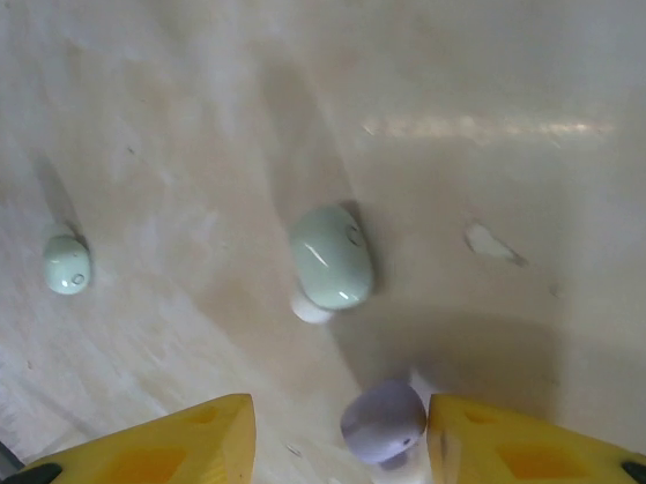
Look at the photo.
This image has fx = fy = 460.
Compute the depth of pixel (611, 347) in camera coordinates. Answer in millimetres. about 73 millimetres
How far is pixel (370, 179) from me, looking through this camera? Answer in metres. about 0.094 metres
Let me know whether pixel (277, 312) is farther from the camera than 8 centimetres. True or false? true
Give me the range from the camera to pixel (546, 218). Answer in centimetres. about 7.5 centimetres
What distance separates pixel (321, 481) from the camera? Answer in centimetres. about 12.5 centimetres
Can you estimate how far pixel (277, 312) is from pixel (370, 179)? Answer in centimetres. about 4.6 centimetres
